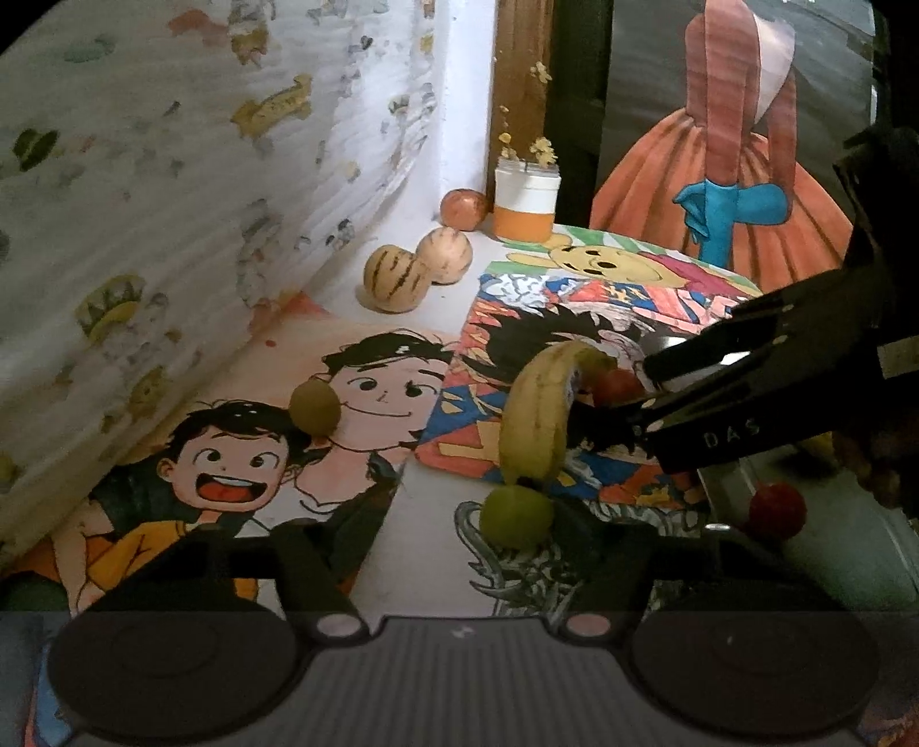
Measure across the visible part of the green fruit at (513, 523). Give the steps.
Actual size ≈ 2.3 cm
Edges: (507, 547), (524, 487)
Size in the image = √((524 − 507)² + (547 − 487)²) = 62 px
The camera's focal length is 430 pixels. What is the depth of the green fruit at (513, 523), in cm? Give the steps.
Depth = focal length × actual size / size in the image = 430 × 2.3 / 62 = 16.0 cm
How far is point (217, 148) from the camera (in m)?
0.151
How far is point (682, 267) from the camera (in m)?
0.506
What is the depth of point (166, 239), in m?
0.141
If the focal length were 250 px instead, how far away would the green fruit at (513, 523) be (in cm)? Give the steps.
Depth = focal length × actual size / size in the image = 250 × 2.3 / 62 = 9.3 cm
